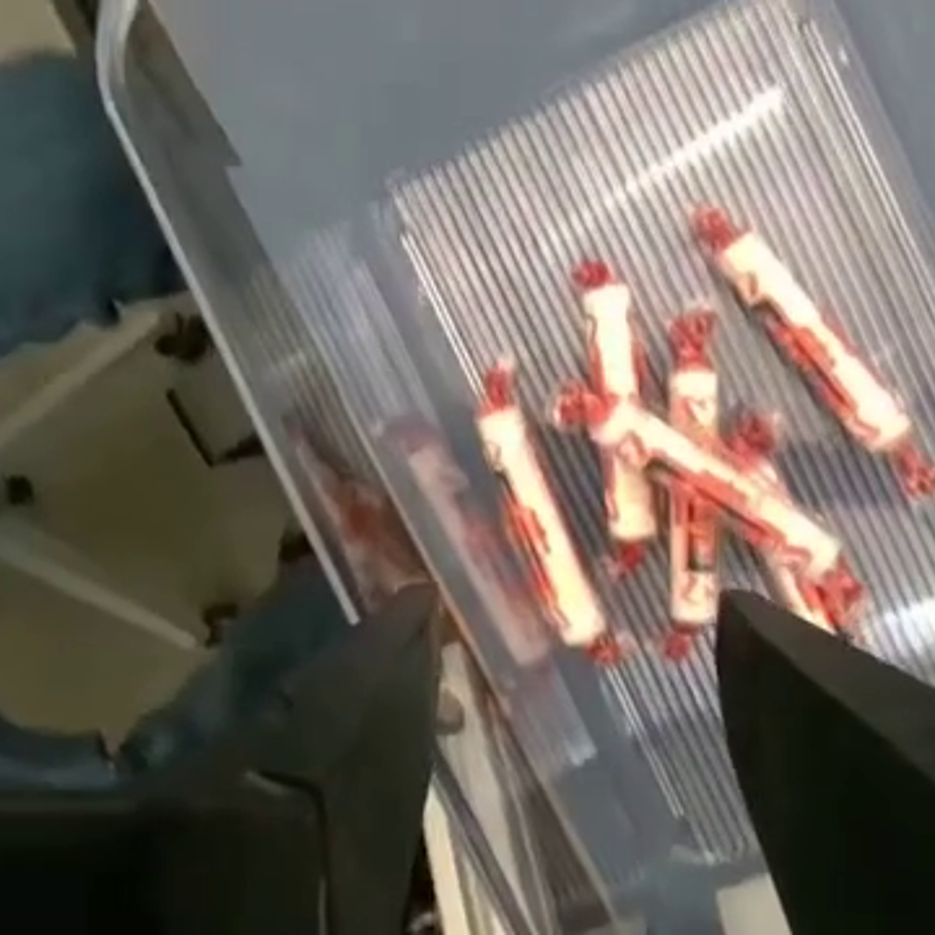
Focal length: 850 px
How far do I shift left or right to line up with the pink-white candy stick near (x=601, y=289)? -> 0.013 m to the right
how about the pink-white candy stick near (x=601, y=289), up or down from the gripper axis in the gripper cam? -> up
How far forward of the tool tip is the pink-white candy stick near (x=601, y=289), along the tool axis? -> 0.116 m
